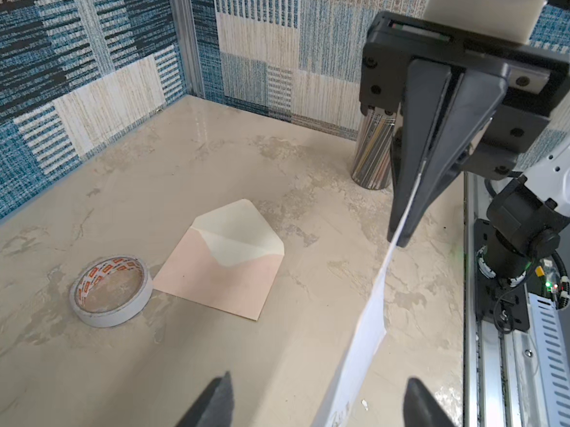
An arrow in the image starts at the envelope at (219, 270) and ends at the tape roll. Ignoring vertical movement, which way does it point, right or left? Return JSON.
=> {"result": "left"}
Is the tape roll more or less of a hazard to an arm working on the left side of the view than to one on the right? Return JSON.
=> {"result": "more"}
